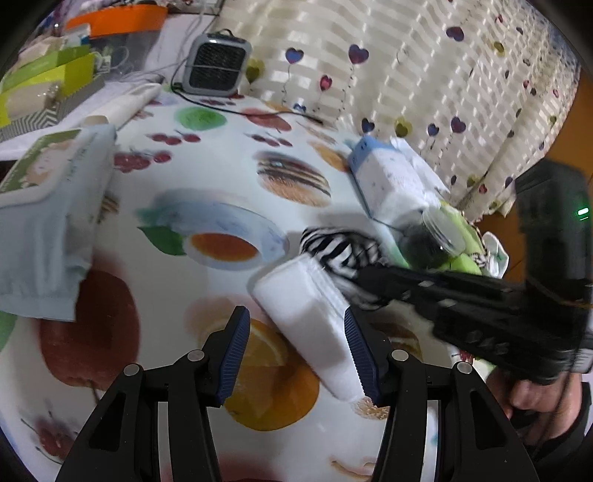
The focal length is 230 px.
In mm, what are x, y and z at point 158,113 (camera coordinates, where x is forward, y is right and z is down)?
(252, -208, -209)

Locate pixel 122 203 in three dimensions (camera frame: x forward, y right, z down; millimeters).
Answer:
(149, -147, -41)

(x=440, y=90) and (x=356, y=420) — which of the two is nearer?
(x=356, y=420)

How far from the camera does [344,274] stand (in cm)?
15.7

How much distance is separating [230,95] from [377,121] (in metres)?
0.464

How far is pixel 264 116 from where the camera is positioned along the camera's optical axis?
14.28 inches

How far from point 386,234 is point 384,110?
1.788 feet

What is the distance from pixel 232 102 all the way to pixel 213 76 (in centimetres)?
7.0

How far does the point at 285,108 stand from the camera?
442 mm

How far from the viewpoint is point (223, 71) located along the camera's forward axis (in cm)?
31.6

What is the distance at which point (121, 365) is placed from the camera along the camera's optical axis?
8.9 centimetres

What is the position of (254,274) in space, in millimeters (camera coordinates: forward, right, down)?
(164, -30, 17)

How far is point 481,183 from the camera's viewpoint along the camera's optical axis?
2.517 ft

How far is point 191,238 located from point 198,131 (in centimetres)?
18.3

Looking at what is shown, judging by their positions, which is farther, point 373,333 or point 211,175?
point 211,175

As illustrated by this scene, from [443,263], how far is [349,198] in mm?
142

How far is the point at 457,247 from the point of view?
211 mm

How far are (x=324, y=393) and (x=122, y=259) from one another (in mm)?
164

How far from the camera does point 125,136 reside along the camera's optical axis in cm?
19.6

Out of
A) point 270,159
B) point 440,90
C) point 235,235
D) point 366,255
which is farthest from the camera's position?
point 440,90

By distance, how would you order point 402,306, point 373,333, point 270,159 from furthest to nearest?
point 270,159
point 402,306
point 373,333

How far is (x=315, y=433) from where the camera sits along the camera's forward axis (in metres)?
0.108

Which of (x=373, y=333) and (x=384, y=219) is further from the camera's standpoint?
(x=384, y=219)
